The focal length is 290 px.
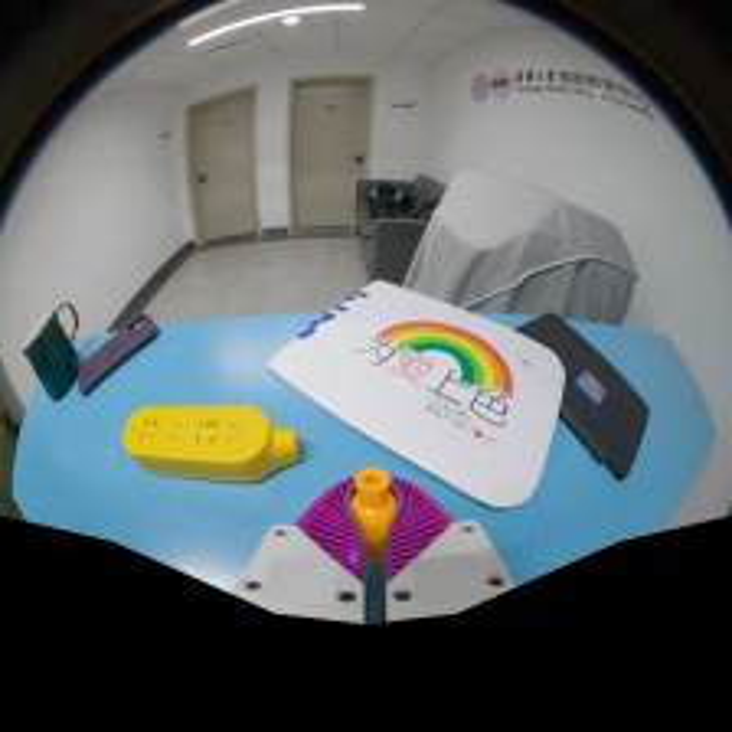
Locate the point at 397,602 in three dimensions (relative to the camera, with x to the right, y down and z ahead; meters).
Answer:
(0.008, 0.063, 0.056)

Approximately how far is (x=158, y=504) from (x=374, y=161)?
3.342 meters

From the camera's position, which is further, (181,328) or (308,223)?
(308,223)

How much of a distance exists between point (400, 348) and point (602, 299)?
2.310 feet

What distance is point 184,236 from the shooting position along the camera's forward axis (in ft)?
9.096

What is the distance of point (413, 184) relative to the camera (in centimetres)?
258.5

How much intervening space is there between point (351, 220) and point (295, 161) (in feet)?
3.306

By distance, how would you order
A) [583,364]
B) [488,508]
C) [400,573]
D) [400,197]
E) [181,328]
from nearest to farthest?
[400,573]
[488,508]
[583,364]
[181,328]
[400,197]

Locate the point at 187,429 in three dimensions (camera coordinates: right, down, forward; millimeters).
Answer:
(-145, 52, 195)

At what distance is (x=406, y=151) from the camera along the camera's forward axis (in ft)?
8.092

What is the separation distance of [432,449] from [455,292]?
0.519 meters

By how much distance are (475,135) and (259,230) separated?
2545 mm

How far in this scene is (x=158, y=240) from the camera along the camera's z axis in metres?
2.204

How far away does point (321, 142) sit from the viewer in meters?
2.391

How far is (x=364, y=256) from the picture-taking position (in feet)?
7.268

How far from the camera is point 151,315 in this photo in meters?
1.851

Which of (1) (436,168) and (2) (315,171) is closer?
(1) (436,168)

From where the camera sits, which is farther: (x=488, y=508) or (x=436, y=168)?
(x=436, y=168)

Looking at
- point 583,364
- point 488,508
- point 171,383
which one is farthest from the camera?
point 583,364

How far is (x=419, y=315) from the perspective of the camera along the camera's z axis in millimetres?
359

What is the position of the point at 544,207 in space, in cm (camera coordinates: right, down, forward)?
(42.6, -37.9, 50.5)

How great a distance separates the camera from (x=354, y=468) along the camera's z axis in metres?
0.220

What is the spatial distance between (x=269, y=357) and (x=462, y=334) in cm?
22.6
